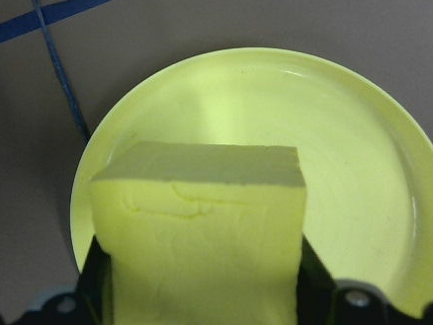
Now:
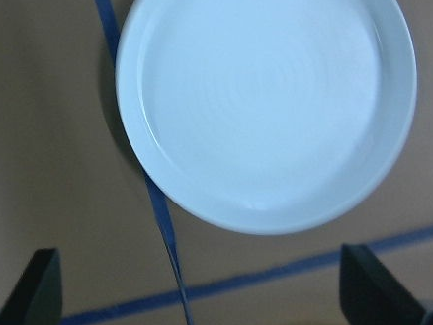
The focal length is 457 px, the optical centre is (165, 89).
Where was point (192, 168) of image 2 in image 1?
out of view
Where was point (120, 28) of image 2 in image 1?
out of view
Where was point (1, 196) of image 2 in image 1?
out of view
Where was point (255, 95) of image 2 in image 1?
out of view
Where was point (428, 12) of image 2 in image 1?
out of view
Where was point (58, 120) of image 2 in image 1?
out of view
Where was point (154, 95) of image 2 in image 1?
out of view
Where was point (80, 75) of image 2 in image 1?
out of view
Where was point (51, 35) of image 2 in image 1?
out of view
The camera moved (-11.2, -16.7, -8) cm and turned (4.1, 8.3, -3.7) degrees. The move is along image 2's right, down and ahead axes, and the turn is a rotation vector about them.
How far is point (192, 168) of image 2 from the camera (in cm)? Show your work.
In image 1: out of view, so can't triangulate
Depth ~ 31.2 cm
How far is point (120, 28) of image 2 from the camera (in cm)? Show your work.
In image 1: out of view, so can't triangulate
Depth ~ 30.9 cm
